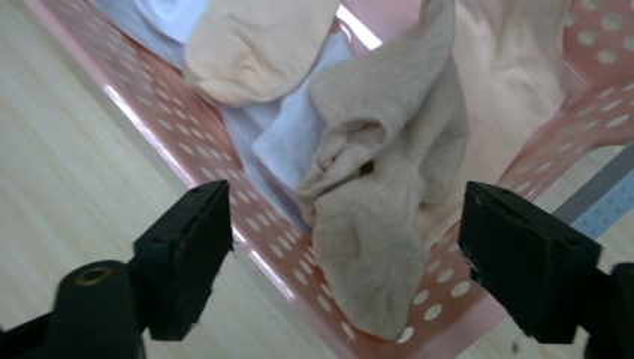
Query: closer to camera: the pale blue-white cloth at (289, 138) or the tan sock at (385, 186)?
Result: the tan sock
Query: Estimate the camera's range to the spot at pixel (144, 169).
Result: approximately 0.218 m
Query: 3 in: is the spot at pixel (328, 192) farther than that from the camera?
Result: yes
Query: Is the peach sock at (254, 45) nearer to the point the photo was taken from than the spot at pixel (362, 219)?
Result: no
